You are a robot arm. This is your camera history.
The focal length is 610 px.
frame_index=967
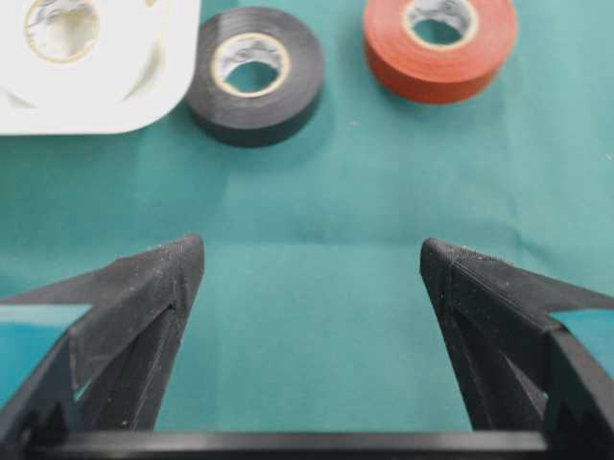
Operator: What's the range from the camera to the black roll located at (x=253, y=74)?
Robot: 0.310 m.
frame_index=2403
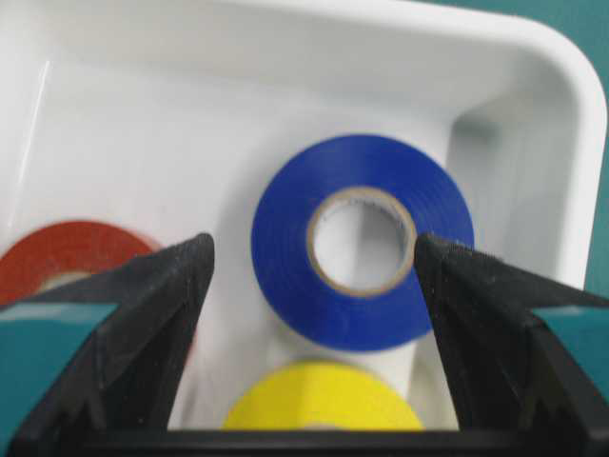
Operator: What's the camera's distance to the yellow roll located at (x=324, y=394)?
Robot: 0.195 m.
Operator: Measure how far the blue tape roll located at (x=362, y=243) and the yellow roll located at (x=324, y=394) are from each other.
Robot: 0.054 m.
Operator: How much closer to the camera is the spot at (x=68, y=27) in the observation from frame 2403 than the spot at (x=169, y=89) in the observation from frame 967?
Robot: 0.046 m.
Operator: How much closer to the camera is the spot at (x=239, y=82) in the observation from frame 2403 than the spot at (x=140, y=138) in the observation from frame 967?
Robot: 0.070 m.
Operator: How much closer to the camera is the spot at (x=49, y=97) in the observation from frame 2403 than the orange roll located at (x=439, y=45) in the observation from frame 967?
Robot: 0.063 m.
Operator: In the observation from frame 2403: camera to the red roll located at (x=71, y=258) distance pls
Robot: 0.205 m.
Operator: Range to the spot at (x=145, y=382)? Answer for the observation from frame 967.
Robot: 0.122 m.
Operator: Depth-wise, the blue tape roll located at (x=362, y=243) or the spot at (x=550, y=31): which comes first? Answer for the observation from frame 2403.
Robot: The spot at (x=550, y=31).
